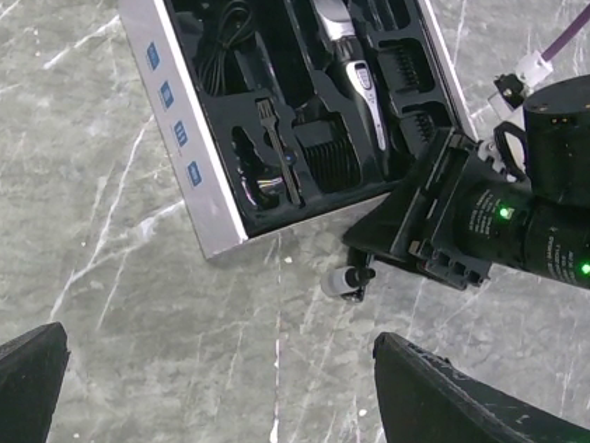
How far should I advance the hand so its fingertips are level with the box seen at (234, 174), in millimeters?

~208 millimeters

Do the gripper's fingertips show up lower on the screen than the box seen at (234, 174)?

yes

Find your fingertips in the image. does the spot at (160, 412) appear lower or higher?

lower

